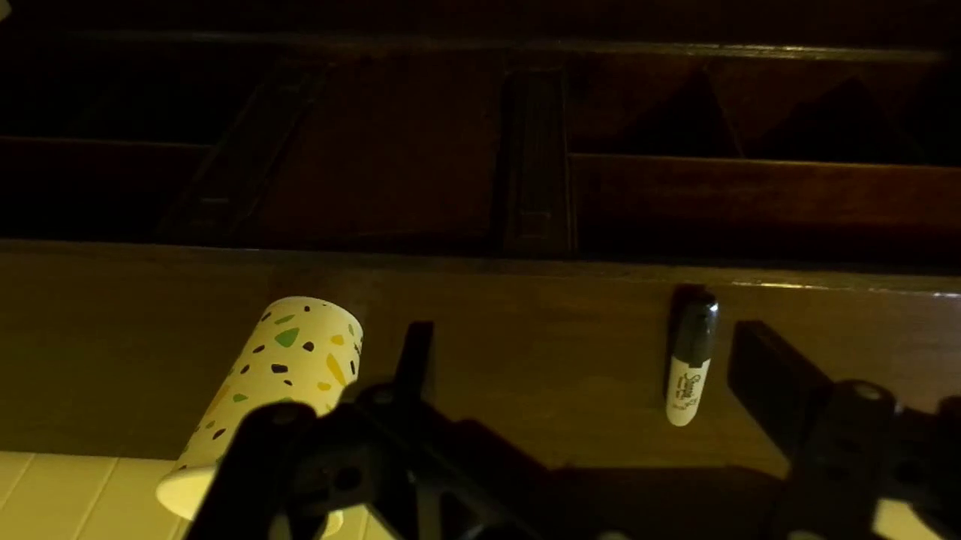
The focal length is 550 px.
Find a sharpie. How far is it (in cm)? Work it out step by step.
Location: (691, 361)
Edges: (670, 356), (709, 364)
Span in the image = √((709 - 670)² + (364 - 356)²) = 40 px
Physical span ≈ 2.2 cm
Depth = focal length · physical span / span in the image = 550 · 2.2 / 40 = 30.2 cm
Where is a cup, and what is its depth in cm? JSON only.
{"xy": [263, 382], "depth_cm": 27.3}
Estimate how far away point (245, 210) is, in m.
0.334
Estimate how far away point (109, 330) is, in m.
0.355
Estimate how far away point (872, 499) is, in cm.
8.1
